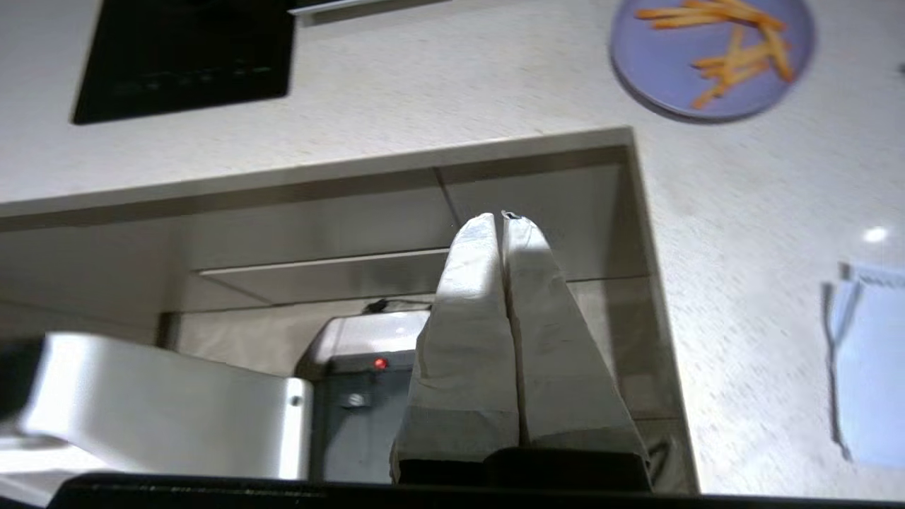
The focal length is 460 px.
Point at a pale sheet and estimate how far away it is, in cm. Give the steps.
Pixel: (869, 360)
Opposite edges: (863, 264), (863, 462)
Apparent size = 462 - 264 = 198 px
Real size: about 16.3 cm
Depth = focal length * real size / apparent size = 460 * 16.3 / 198 = 37.9 cm
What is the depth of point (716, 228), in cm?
43.1
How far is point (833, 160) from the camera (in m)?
0.42
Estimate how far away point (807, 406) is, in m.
0.38
